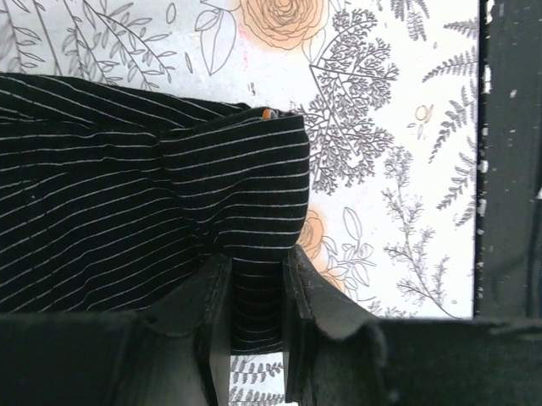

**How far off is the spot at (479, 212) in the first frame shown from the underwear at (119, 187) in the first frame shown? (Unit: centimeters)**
Roughly 20.3 cm in a straight line.

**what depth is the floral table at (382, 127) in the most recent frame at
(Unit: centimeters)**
18.5 cm.

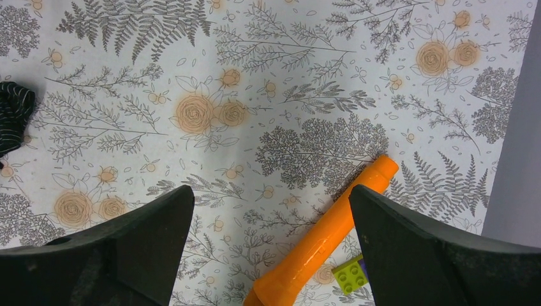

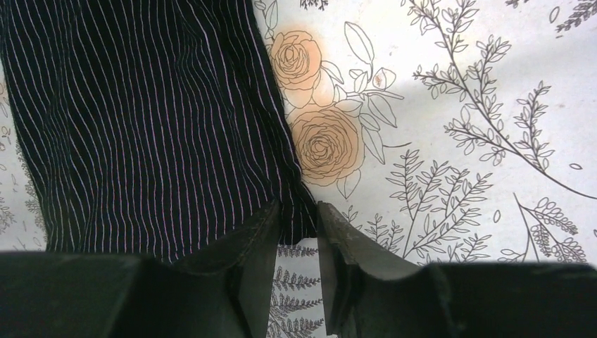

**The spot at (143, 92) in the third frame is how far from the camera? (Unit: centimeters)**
I'd estimate 16.6 cm.

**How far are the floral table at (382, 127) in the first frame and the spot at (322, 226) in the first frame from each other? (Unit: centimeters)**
That's roughly 5.9 cm.

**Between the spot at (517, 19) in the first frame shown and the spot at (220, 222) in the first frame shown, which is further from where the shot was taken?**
Farther: the spot at (517, 19) in the first frame shown

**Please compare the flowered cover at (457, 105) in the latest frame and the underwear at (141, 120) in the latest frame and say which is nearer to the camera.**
The flowered cover is nearer the lens.

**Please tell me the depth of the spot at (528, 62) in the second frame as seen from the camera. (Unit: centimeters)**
33.5 cm.

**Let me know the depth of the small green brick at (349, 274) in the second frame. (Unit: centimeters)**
I'd estimate 33.0 cm.

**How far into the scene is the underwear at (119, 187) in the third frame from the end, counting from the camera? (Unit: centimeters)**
About 13.5 cm from the camera.

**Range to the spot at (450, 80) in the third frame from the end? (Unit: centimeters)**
19.2 cm from the camera.

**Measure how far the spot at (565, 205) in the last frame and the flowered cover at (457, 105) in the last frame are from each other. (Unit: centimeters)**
Around 5.9 cm, point to point.

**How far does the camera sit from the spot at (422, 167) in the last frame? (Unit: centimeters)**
Maybe 13.5 cm.

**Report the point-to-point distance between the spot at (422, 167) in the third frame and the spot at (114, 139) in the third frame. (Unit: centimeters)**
About 17.0 cm.

